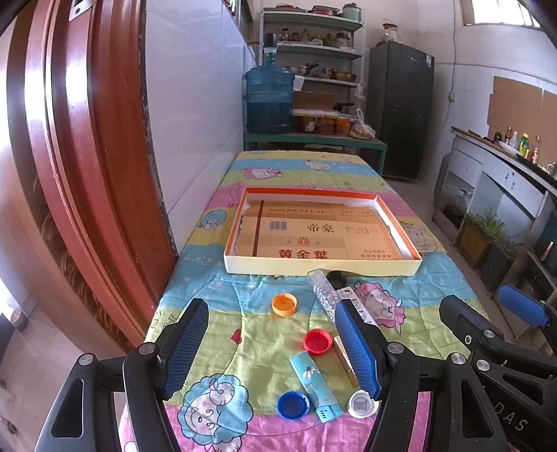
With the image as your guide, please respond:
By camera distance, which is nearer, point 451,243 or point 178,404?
point 178,404

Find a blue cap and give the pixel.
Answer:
(293, 405)

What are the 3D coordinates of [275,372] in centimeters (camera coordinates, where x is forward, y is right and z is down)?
(20.2, -0.2, 15.1)

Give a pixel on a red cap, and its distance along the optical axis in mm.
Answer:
[317, 341], 232 mm

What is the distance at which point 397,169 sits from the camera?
2.17 metres

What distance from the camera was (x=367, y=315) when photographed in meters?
0.25

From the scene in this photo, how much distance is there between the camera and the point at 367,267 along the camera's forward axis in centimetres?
31.1

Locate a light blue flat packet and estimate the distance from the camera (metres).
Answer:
(314, 386), 0.181 metres

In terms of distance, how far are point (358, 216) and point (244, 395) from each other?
398mm

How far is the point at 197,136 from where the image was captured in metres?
0.42

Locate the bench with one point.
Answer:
[307,166]

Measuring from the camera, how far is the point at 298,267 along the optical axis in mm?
313

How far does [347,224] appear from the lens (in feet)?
1.41

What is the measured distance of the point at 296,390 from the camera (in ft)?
0.61

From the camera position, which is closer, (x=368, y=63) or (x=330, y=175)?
(x=330, y=175)

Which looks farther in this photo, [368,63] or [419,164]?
[419,164]

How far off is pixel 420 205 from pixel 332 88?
1.51 meters

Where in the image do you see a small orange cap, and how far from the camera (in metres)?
(284, 304), 0.276 metres

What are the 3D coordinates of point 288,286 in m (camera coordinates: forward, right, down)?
(0.303, 0.014, 0.082)

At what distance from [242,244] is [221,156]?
378 millimetres

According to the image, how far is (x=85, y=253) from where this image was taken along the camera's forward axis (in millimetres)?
219

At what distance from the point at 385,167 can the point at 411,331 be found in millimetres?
2271
